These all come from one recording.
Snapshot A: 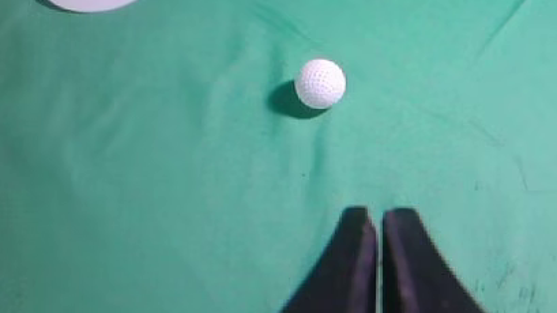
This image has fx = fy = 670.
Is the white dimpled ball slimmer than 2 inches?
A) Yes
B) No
A

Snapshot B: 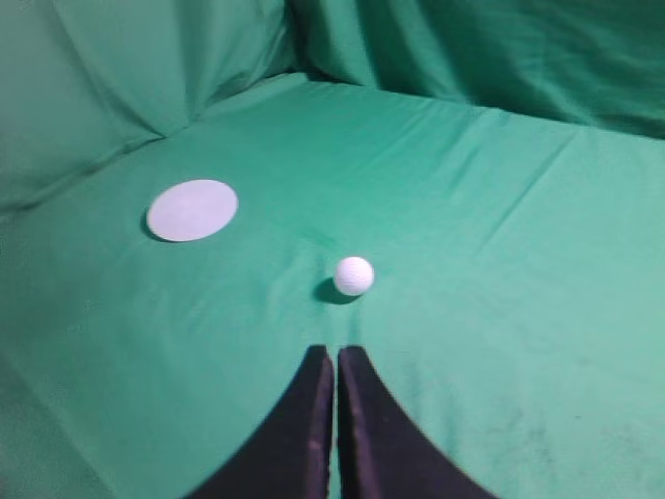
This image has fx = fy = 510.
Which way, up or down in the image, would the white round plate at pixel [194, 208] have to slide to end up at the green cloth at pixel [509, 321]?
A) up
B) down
B

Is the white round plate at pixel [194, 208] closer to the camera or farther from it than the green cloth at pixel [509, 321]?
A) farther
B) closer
A

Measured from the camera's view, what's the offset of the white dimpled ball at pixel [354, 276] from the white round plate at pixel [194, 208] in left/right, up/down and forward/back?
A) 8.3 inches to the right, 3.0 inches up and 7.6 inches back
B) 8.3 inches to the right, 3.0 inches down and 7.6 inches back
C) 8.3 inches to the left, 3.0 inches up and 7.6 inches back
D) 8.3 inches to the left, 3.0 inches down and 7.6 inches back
B

